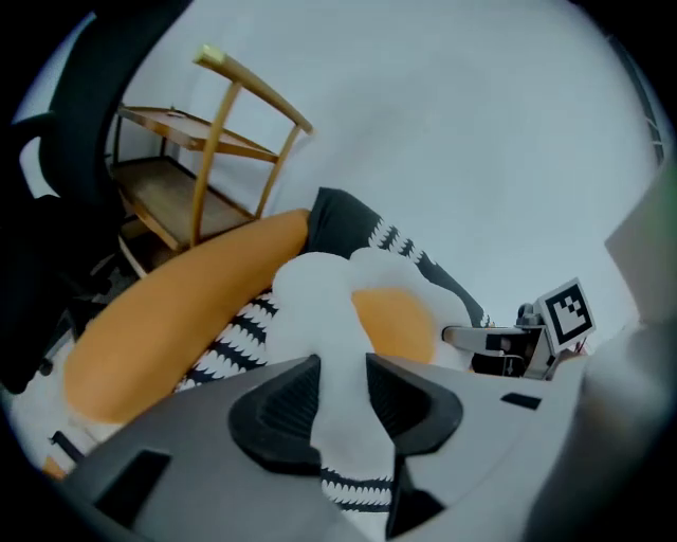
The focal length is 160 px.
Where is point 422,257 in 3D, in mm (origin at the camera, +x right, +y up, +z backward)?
(260, 48, -471)

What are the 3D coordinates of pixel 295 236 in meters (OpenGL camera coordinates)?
(-0.115, 0.094, -0.397)

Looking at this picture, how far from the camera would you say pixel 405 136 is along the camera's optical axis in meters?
0.347

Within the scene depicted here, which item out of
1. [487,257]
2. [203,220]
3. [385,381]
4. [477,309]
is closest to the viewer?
[385,381]

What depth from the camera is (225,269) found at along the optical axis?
219mm

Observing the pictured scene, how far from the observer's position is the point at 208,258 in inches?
7.86

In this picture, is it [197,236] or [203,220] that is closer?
[197,236]

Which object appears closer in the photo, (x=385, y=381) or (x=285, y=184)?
(x=385, y=381)

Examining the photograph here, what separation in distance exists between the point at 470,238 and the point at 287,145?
0.615 meters

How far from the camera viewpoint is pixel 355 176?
0.437m

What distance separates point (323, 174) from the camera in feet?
1.492

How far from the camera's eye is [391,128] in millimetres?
345

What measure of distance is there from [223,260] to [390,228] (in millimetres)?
430

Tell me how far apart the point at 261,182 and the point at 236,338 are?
52.2 centimetres

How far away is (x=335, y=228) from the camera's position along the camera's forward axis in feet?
1.486

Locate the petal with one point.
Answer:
(316, 296)

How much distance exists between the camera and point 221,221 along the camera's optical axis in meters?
0.397

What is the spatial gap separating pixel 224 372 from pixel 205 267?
0.615 ft
